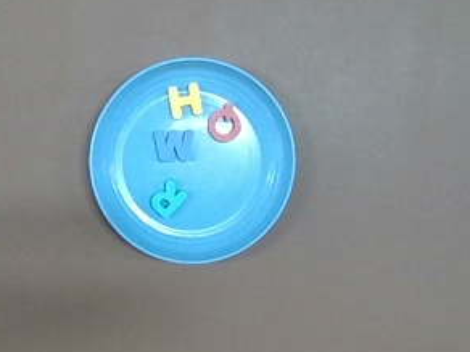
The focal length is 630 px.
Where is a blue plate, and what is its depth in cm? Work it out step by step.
Location: (192, 143)
Edges: (90, 160), (295, 160)
Span in pixels = 295 - 90 = 205 px
Actual span: about 19.6 cm
Distance from the camera = focal length * actual span / span in pixels = 630 * 19.6 / 205 = 60.2 cm
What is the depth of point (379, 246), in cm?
62.7
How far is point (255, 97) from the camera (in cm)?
59.9
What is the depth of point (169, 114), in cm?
61.0
